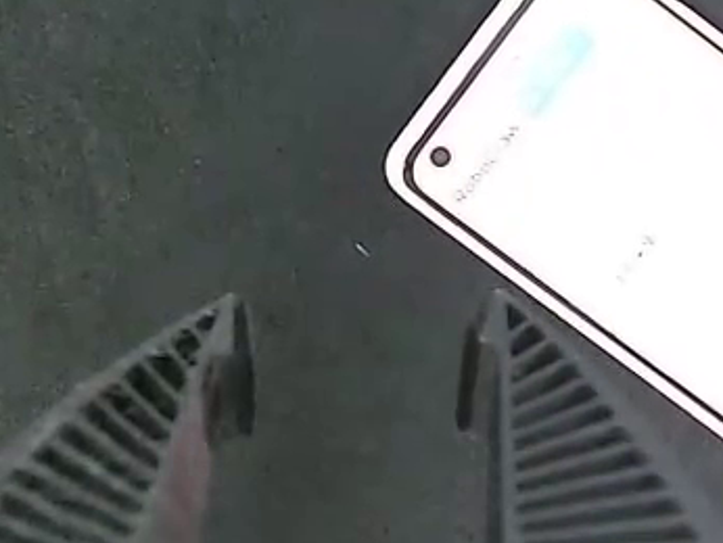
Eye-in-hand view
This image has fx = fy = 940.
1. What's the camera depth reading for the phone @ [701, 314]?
The camera is 9.5 inches from the phone @ [701, 314].
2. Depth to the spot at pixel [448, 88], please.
9.2 inches, roughly.
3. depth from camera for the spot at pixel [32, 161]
That's 9.2 inches.
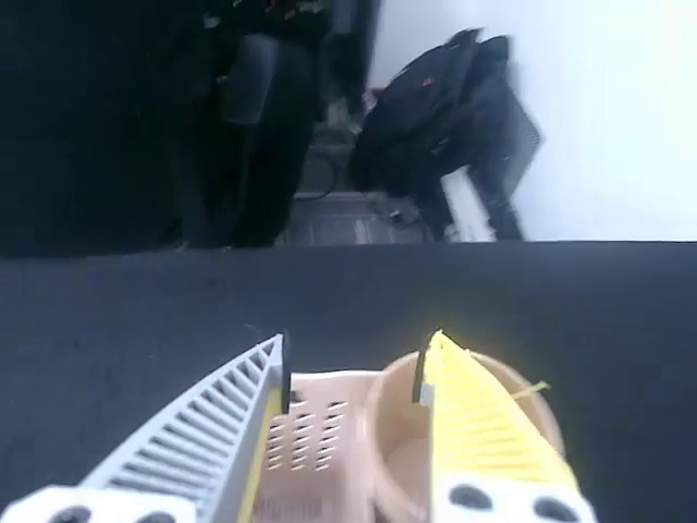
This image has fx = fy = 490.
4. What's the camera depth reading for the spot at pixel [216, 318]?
The camera is 20.3 inches from the spot at pixel [216, 318].
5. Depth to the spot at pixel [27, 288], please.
21.9 inches, roughly.
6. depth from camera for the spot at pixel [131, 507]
That's 2.8 inches.
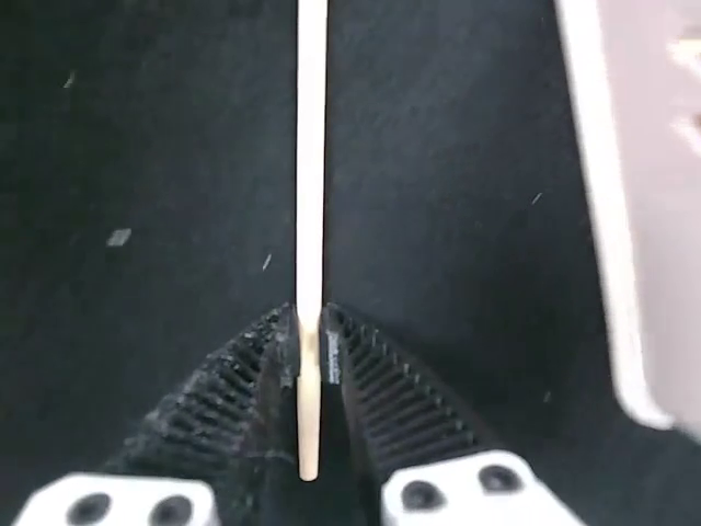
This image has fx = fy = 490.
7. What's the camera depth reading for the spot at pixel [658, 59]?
The camera is 4.6 inches from the spot at pixel [658, 59].
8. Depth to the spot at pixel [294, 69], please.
4.4 inches, roughly.
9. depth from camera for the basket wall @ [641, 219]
That's 4.9 inches.
